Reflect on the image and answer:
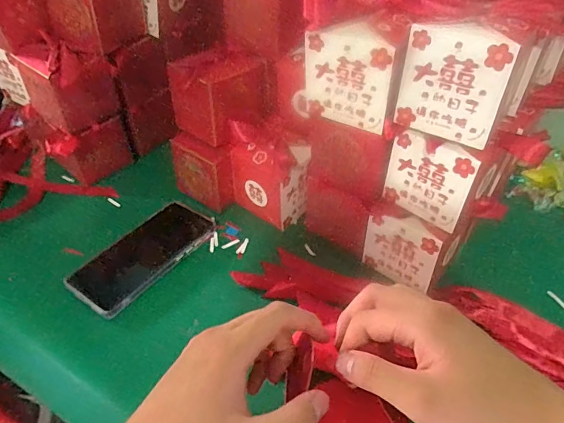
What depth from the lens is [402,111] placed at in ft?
1.254

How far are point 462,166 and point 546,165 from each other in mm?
326

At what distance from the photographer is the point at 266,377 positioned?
0.299 metres

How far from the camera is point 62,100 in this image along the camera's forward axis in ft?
1.741

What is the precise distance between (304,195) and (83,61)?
0.315m

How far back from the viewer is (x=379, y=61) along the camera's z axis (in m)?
0.352

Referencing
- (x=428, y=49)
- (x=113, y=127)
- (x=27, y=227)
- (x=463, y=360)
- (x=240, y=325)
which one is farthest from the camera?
(x=27, y=227)

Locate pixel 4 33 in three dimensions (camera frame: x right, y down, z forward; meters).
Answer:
(-0.336, -0.216, 0.528)

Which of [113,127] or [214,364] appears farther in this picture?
[113,127]

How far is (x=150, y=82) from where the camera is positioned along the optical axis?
625 millimetres

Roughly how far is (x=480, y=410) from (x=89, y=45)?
54.5 centimetres

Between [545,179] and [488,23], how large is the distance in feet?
1.187

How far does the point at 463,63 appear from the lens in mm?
330

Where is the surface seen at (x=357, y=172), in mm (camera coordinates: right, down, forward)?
(79, -41, 454)

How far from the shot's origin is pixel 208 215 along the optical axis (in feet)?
1.888

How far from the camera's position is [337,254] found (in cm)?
51.7

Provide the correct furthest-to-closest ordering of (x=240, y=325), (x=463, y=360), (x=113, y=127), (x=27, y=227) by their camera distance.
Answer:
(x=27, y=227) > (x=113, y=127) > (x=240, y=325) > (x=463, y=360)

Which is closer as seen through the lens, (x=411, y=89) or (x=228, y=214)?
(x=411, y=89)

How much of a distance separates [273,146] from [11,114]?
49.2 centimetres

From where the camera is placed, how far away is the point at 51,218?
72.3 cm

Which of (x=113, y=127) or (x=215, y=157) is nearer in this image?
(x=215, y=157)

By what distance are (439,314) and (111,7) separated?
49.3cm

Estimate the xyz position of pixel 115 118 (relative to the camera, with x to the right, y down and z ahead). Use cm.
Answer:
(-23.3, -13.0, 60.9)
